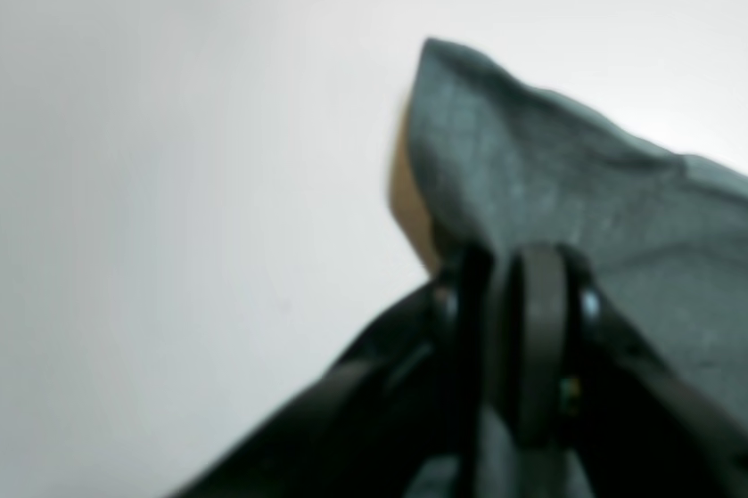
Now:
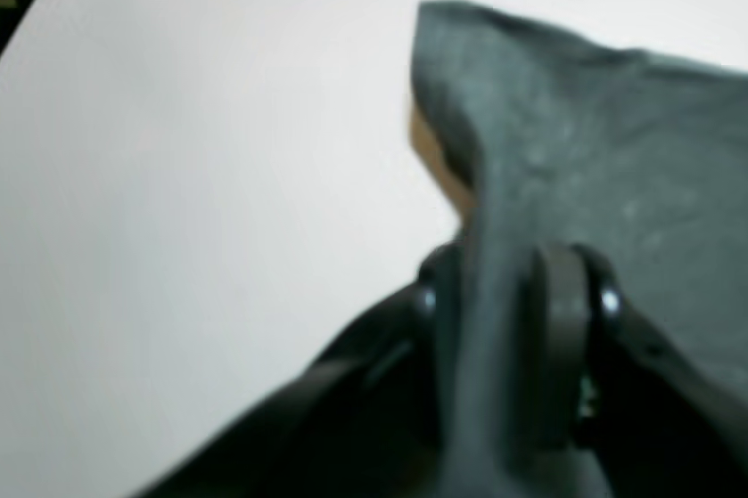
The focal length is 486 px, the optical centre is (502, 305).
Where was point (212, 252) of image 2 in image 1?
[269, 210]
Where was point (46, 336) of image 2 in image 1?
[33, 267]
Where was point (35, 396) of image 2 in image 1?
[6, 344]
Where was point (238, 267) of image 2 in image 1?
[299, 238]
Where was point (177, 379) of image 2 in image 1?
[199, 364]
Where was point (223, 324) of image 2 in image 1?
[269, 307]
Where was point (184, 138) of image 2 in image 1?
[254, 53]
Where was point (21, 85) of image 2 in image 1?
out of view
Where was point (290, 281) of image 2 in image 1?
[364, 272]
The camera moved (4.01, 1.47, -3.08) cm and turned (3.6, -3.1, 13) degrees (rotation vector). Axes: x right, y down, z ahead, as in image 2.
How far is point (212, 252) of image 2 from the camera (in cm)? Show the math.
Same point in image 1: (269, 210)
Lens distortion: small
Corrected for the turn = (269, 210) rotated by (-3.6, 3.1, -13) degrees = (290, 293)
Disparity in x = 290 − 212 = 78 px
Pixels from centre = 290 − 502 = -212 px
Depth = (focal length × move right − pixels from centre × move ahead) ÷ disparity = (486 × 4.01 − (-212) × (-3.08)) ÷ 78 = (1948.86 − 652.96) ÷ 78 = 1295.9 ÷ 78 = 16.6 cm
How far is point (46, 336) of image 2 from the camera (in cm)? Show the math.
Same point in image 1: (33, 267)
Lens distortion: too large to triangulate
Estimated depth ≈ 16.2 cm
